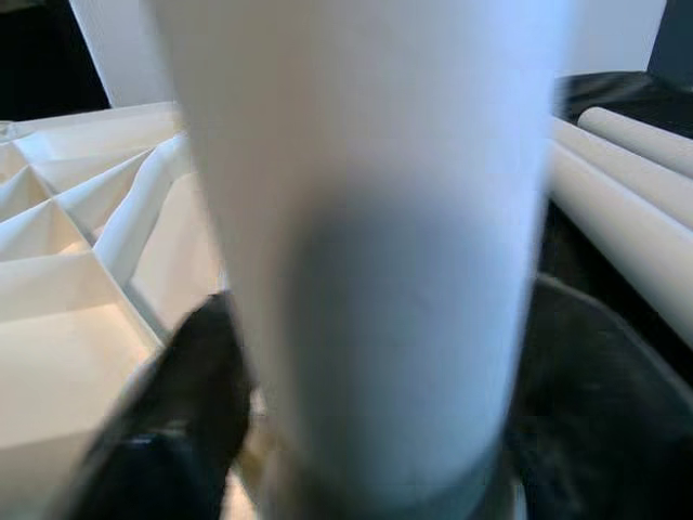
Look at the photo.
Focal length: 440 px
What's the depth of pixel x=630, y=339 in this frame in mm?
about 61 mm
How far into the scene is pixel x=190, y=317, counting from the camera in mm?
about 74 mm
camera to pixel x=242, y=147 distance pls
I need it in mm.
about 45 mm
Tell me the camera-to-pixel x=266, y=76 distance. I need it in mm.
about 39 mm
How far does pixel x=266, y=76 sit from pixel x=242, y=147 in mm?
about 9 mm
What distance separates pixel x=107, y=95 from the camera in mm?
about 601 mm
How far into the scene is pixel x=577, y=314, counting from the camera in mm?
about 65 mm
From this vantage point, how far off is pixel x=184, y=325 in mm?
about 71 mm
